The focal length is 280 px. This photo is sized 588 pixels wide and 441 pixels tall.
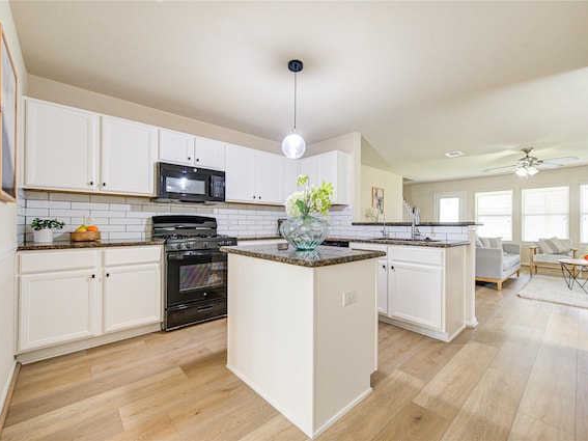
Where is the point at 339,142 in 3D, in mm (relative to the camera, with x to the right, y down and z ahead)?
(734, -1235, 4480)

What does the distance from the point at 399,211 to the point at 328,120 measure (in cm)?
455

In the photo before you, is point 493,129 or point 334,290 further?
point 493,129

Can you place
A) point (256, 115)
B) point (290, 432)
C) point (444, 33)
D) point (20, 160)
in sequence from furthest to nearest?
point (256, 115) > point (20, 160) > point (444, 33) > point (290, 432)

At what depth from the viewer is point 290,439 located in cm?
147

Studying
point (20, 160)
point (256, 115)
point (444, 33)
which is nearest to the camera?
point (444, 33)

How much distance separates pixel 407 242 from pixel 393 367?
1.20m

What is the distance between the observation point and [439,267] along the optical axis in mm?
2613

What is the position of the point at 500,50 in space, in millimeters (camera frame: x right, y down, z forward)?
(1657, -1362, 2213)

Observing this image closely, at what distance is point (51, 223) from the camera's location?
262cm

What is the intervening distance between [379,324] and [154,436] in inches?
93.0

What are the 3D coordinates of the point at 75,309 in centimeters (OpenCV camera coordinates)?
(-184, 75, 246)

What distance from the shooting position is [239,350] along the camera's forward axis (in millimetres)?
2079

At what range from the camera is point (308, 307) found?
1.52 meters

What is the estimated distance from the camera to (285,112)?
3.52 meters

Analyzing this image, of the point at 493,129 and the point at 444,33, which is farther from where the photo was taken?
the point at 493,129

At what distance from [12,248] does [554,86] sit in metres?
4.96

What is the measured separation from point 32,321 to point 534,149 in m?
7.25

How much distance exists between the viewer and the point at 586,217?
6192 mm

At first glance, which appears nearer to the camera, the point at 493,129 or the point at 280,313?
the point at 280,313

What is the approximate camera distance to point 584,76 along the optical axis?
2.58 m

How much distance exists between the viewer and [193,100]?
3.19 meters

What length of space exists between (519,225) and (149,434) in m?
8.72
